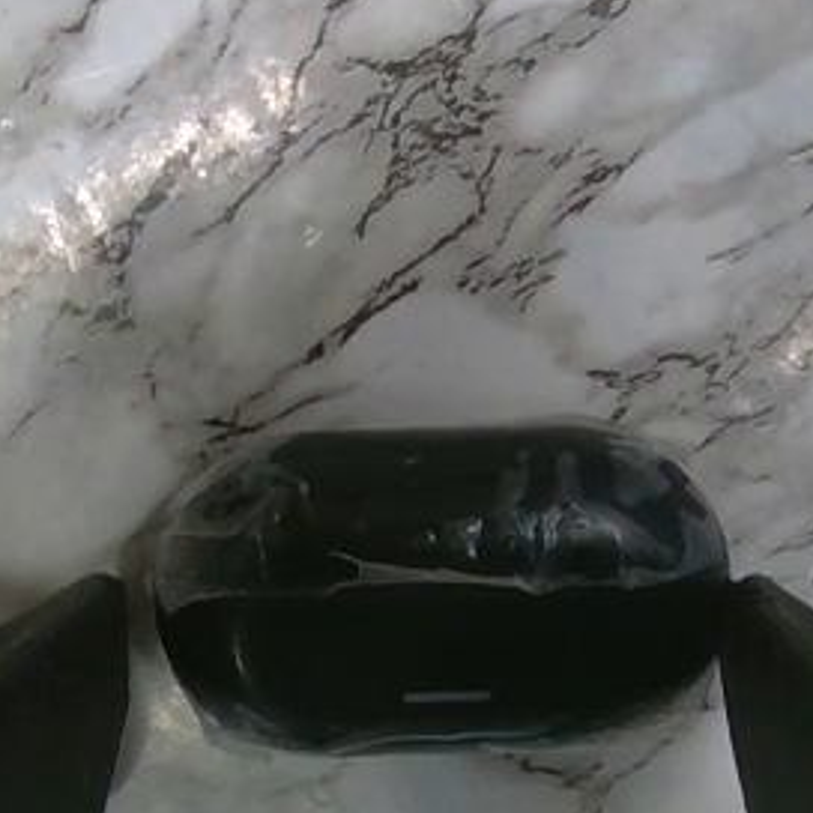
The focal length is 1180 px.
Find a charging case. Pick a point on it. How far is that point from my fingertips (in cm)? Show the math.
Where the fingertips would meet: pixel (424, 601), depth ≈ 14.9 cm
Charging case: pixel (443, 590), depth ≈ 12.7 cm
Forward = object depth - fingertip depth = 12.7 - 14.9 = -2.2 cm
Right of the fingertips ≈ 0.3 cm
Down from the fingertips ≈ -0.4 cm
Distance = sqrt(forward^2 + right^2 + down^2) = sqrt((-2.2)^2 + 0.3^2 + (-0.4)^2) = 2.3 cm
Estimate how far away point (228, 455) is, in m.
0.148
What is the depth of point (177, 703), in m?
0.158
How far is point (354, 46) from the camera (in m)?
0.134
